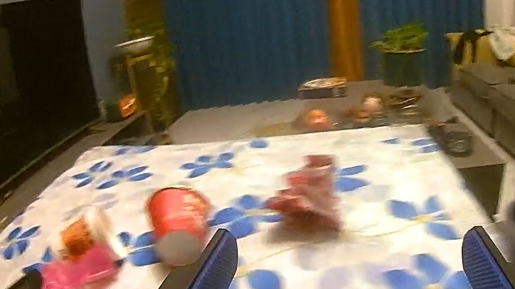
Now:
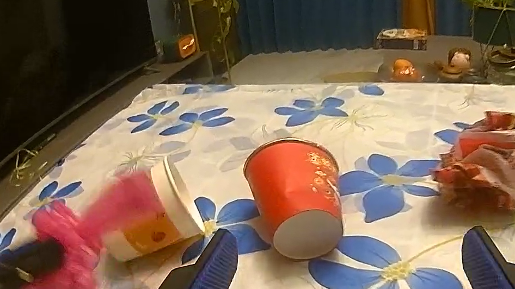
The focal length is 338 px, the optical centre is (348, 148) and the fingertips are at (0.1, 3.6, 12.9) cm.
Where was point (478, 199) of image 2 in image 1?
[307, 221]
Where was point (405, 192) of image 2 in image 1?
[259, 220]
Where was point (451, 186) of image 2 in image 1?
[286, 213]
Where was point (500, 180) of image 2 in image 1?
[315, 205]
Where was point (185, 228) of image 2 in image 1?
[113, 254]
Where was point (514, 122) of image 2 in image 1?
[321, 161]
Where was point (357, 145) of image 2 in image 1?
[236, 188]
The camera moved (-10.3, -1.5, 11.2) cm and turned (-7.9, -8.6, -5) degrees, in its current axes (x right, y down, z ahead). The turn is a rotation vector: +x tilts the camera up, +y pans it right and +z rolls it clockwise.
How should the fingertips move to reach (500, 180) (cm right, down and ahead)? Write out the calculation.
In image 1: (315, 205)
Lens distortion: too large to triangulate
Depth by eye: about 24.0 cm
Right of the camera: about 11.7 cm
Down from the camera: about 2.5 cm
From the fingertips = (right, down, depth) - fingertips = (11.7, 2.5, 24.0) - (0.1, 3.6, 12.9) = (11.6, -1.1, 11.1) cm
Would the fingertips close on that exact spot? no
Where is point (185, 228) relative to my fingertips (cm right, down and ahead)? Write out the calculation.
In image 1: (113, 254)
Lens distortion: too large to triangulate
Depth by eye: about 21.4 cm
Right of the camera: about -11.5 cm
Down from the camera: about 5.7 cm
From the fingertips = (right, down, depth) - fingertips = (-11.5, 5.7, 21.4) - (0.1, 3.6, 12.9) = (-11.6, 2.1, 8.5) cm
Would the fingertips close on that exact spot? no
